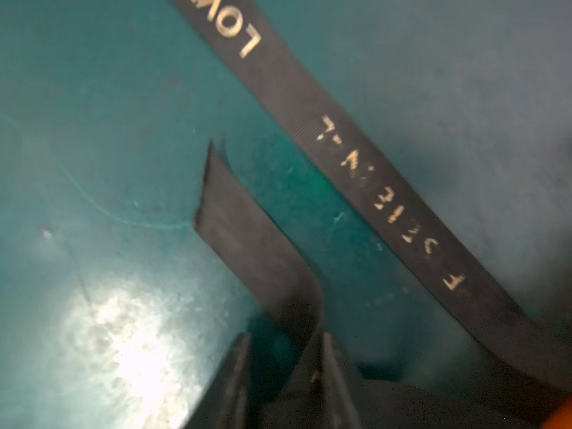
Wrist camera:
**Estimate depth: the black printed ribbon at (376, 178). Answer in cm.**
11.2 cm

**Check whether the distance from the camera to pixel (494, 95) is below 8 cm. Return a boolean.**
false

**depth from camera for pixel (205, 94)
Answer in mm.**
103 mm

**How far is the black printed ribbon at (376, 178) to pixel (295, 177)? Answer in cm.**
3.8 cm

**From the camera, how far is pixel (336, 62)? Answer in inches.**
4.4 in

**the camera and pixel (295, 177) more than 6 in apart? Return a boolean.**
false

